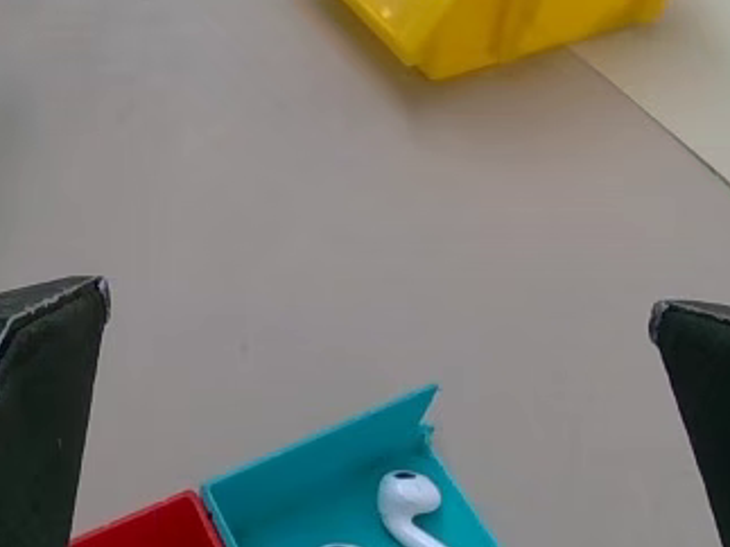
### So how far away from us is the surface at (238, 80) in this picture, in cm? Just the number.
36.8

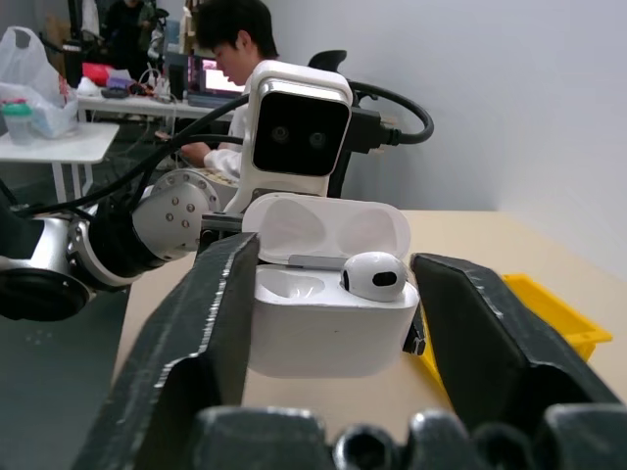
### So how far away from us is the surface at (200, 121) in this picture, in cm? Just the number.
25.1

